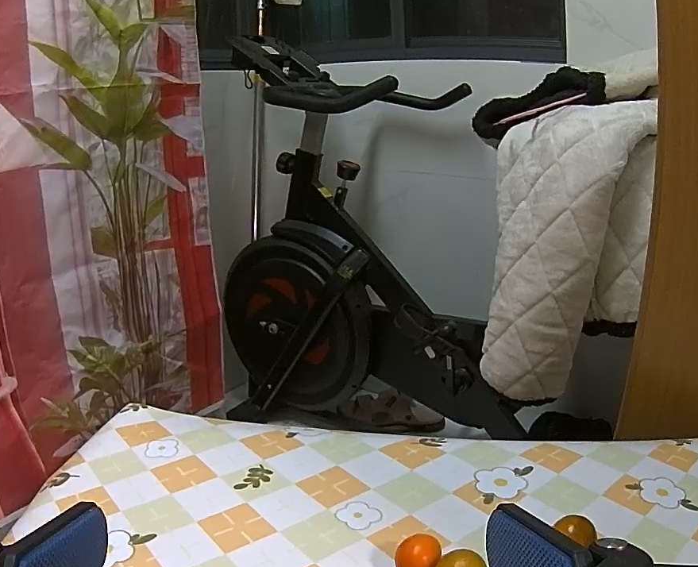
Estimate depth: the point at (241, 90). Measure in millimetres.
1683 mm
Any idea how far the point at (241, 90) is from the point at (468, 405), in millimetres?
1094 mm
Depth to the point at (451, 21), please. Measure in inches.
60.1 in
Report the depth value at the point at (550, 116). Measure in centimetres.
101.3 cm
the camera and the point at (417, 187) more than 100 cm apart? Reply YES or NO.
YES
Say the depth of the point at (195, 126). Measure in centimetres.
117.5 cm
